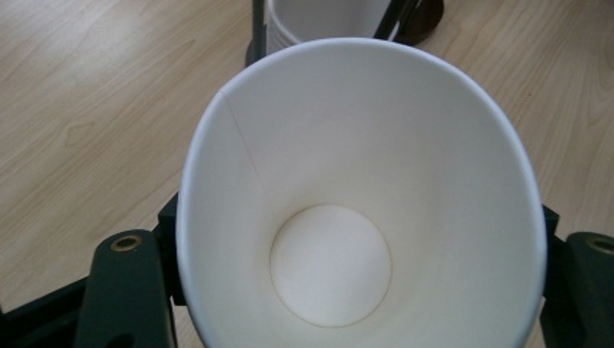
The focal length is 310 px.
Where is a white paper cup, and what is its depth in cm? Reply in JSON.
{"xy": [361, 235], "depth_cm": 13.1}
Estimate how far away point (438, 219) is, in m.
0.09
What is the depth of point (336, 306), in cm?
12.5
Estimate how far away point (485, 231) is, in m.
0.08
